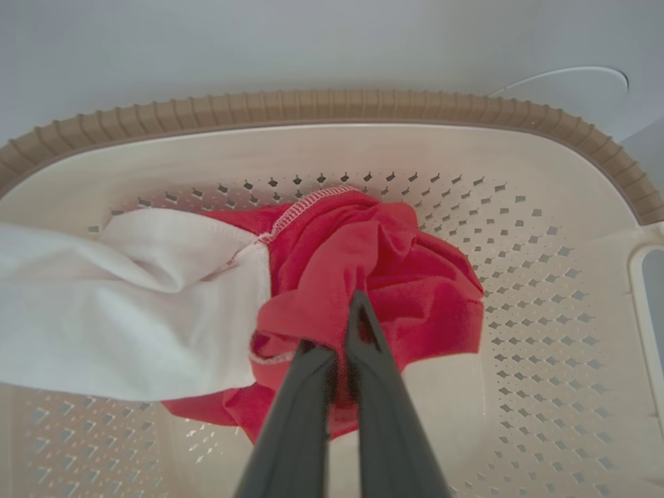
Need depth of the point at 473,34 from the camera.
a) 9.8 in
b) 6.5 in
b
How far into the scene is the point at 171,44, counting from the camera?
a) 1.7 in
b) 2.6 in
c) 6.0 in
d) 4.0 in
c
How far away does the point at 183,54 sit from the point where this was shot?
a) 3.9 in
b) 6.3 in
b
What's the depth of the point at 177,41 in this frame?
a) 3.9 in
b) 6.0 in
b
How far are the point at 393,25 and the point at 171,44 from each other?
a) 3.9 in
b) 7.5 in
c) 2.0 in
a
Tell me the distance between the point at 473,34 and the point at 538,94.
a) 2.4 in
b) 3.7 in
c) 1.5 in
b
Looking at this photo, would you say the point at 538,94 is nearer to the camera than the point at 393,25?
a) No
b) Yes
a
